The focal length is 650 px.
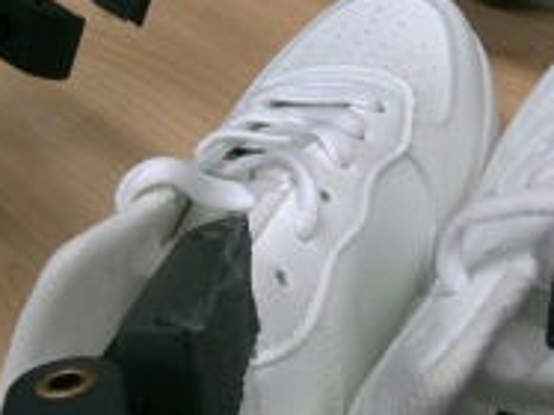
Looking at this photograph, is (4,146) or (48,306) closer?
(48,306)

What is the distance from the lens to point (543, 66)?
0.896 ft

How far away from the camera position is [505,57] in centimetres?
28.4

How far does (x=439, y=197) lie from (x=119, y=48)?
0.247 m

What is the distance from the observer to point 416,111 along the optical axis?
0.639 feet

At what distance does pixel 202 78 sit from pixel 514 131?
191 mm

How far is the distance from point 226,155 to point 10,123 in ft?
0.728

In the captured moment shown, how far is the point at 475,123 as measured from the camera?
0.208 m

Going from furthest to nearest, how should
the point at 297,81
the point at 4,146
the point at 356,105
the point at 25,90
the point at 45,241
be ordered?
the point at 25,90
the point at 4,146
the point at 45,241
the point at 297,81
the point at 356,105

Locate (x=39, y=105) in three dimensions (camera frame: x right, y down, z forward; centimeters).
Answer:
(-12.7, -5.5, 36.9)

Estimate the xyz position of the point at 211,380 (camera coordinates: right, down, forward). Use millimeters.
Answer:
(-7, 20, 73)

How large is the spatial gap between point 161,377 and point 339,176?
4.25 inches

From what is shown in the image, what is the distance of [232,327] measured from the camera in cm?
8.3

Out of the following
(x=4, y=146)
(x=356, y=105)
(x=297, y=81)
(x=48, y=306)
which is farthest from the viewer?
(x=4, y=146)

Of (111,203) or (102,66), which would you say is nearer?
(111,203)

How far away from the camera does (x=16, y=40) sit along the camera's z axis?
0.195m

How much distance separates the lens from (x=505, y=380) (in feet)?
0.428

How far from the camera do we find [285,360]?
0.140 m

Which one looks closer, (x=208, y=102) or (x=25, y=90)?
(x=208, y=102)

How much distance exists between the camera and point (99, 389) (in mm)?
66

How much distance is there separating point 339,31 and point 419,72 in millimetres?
42

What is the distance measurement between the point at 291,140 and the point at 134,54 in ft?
0.720

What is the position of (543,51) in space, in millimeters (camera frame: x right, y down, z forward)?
(120, -70, 279)
